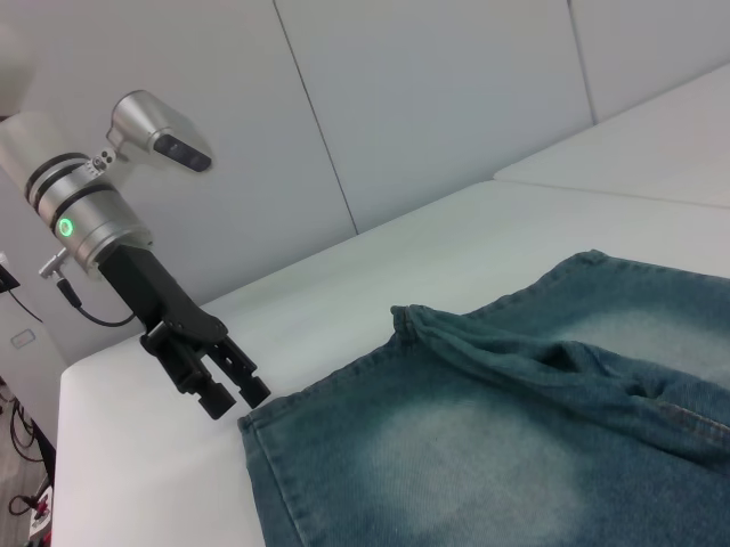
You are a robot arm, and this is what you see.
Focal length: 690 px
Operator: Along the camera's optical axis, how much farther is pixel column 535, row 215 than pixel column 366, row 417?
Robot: 27.3 cm
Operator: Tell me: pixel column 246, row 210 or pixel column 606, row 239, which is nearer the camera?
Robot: pixel column 606, row 239
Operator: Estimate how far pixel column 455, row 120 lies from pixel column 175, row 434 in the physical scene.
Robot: 57.3 cm
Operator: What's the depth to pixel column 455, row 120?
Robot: 93.4 cm
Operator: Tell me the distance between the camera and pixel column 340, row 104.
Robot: 87.7 cm
